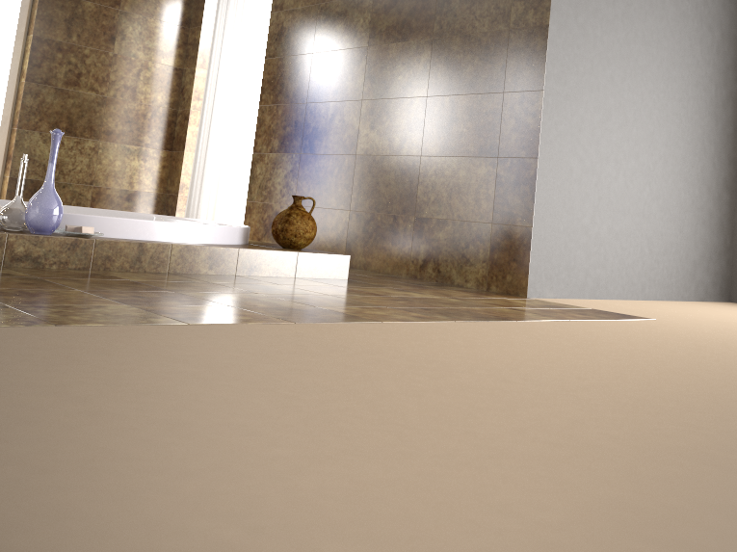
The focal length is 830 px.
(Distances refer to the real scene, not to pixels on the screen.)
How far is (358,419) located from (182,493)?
0.44 metres

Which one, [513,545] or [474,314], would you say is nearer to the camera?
[513,545]

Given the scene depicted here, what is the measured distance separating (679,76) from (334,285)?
2840 millimetres

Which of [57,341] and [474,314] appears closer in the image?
[57,341]

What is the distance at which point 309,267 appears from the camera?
13.5 feet

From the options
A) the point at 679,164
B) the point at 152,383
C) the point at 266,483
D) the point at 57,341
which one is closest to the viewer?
the point at 266,483

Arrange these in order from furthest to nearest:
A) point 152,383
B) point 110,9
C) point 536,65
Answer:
point 110,9 → point 536,65 → point 152,383

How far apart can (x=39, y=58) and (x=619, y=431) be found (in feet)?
19.4

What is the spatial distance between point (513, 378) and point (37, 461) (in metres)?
1.10

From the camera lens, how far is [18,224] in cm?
334

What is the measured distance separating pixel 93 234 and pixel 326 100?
2531 mm

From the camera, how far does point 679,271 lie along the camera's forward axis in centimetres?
533

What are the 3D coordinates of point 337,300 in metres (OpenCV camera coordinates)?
(-0.11, 0.08, 3.18)

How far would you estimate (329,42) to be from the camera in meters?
5.56

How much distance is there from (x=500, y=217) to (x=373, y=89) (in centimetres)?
136

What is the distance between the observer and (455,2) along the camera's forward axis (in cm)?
469

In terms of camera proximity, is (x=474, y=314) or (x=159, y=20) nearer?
(x=474, y=314)

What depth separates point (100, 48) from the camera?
652 cm

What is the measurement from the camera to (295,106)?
5813 mm

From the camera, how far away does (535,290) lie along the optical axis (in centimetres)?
432

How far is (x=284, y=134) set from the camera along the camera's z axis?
5.89m

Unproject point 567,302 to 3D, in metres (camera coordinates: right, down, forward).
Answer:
(1.02, 0.13, 4.30)

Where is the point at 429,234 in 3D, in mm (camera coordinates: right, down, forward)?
(348, -239, 4805)
